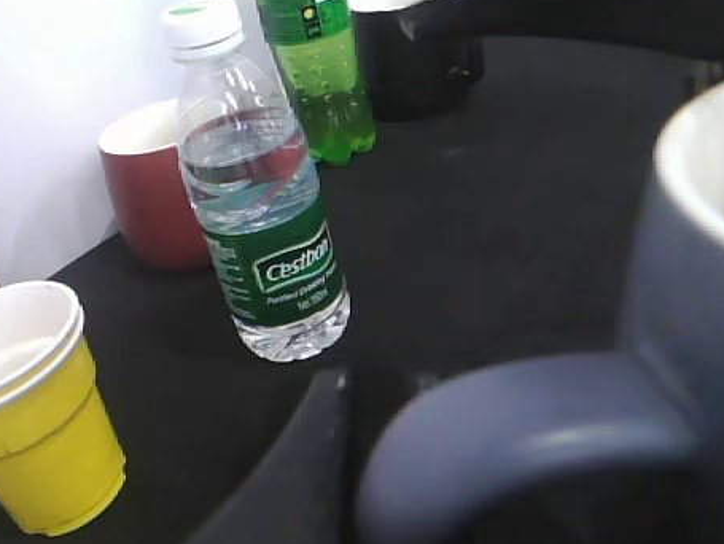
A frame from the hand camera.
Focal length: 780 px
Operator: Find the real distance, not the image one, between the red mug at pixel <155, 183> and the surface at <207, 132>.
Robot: 0.124 meters
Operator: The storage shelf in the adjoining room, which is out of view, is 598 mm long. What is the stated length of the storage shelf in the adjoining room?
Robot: The storage shelf is stated to be 598 mm long.
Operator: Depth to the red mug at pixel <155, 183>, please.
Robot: 0.433 meters
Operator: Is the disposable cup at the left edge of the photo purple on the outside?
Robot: No, the disposable cup at the left edge is yellow on the outside.
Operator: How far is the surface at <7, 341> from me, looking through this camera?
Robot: 0.325 meters
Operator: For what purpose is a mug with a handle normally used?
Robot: A mug is normally used for holding and drinking beverages.
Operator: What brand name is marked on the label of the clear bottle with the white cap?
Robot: The label is marked with the brand name C'estbon.
